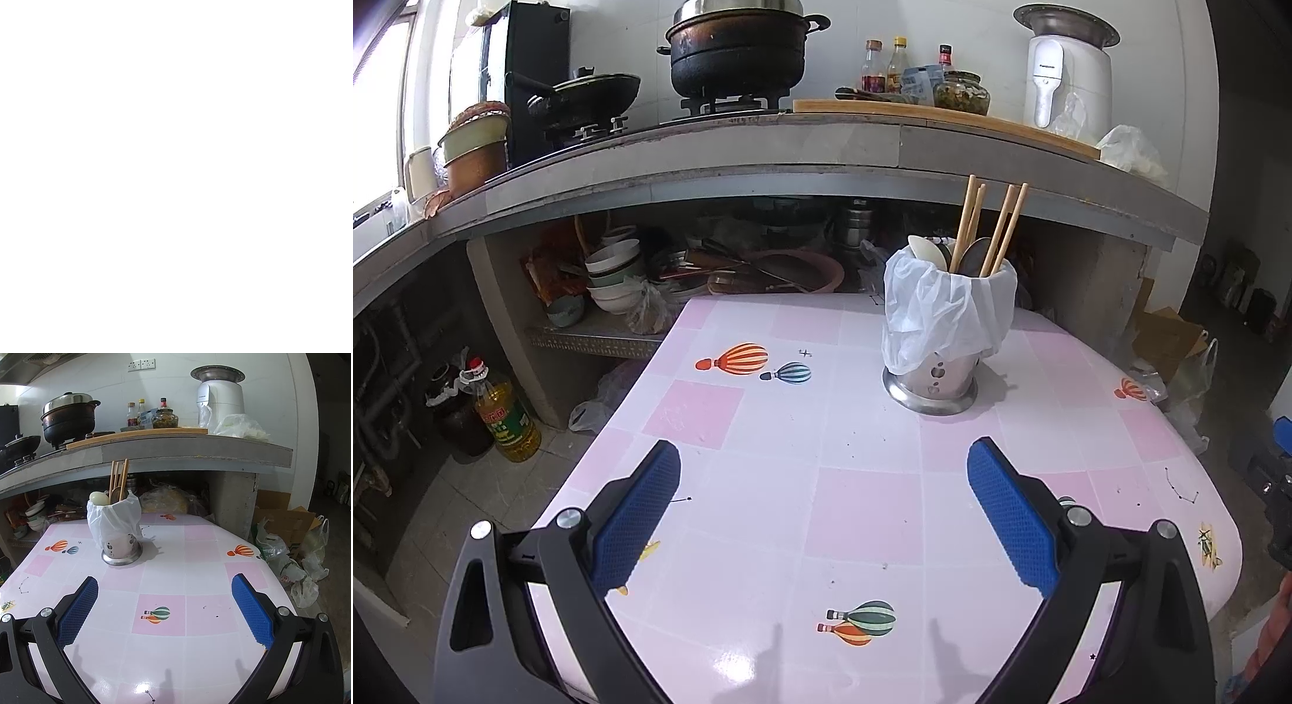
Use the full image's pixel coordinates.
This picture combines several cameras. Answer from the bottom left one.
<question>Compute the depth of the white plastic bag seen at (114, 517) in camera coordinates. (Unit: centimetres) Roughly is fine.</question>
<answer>34</answer>
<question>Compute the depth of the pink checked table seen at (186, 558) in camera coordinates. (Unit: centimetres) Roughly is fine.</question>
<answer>43</answer>
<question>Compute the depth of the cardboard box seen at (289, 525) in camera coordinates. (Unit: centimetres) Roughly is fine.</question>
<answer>82</answer>
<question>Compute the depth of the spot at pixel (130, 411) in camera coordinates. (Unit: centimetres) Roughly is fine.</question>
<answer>77</answer>
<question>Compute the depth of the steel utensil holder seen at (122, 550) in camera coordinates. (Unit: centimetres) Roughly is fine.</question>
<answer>40</answer>
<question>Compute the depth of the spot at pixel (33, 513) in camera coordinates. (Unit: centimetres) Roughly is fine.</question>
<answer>70</answer>
